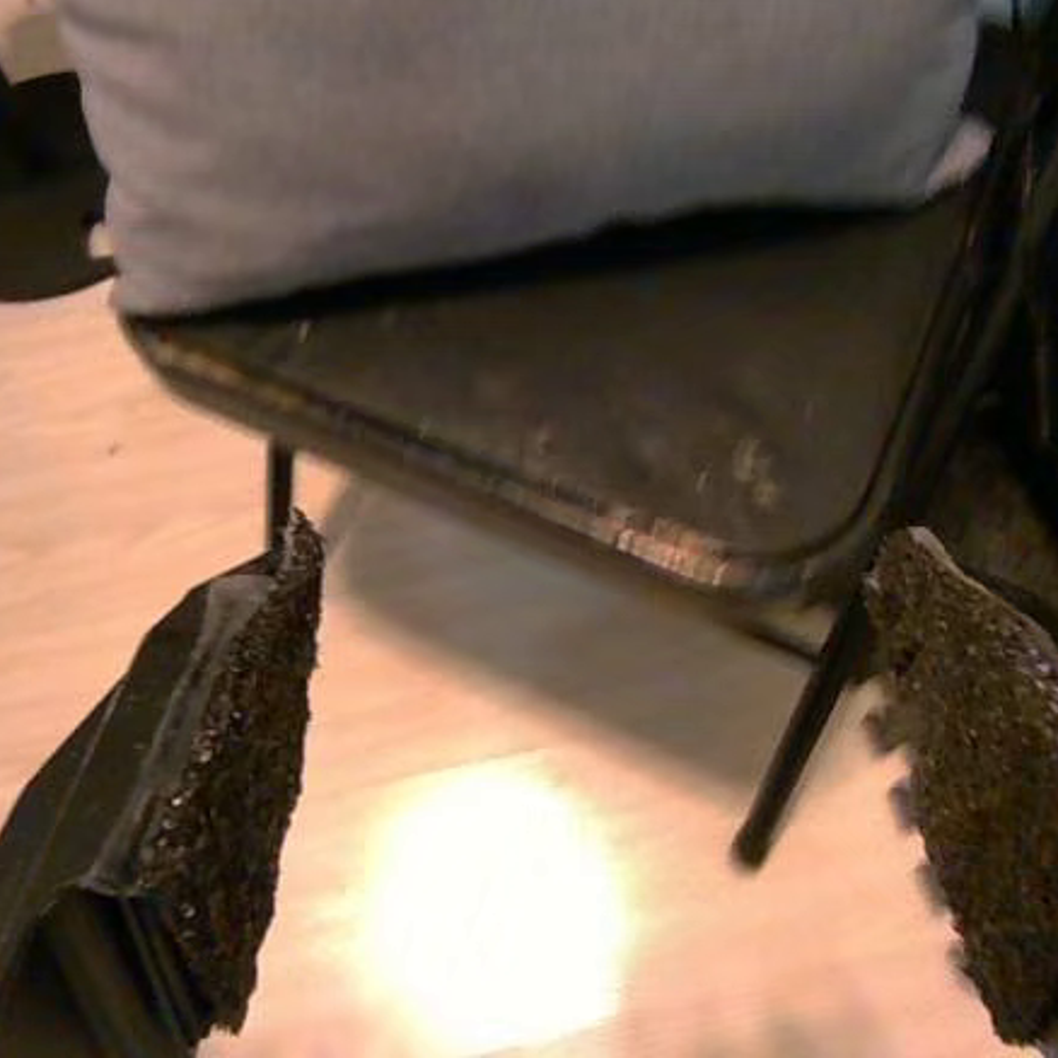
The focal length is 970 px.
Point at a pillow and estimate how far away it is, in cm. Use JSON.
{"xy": [339, 90], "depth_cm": 35.1}
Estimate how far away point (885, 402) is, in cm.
40.4
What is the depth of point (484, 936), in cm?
68.3
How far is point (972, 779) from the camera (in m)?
0.09
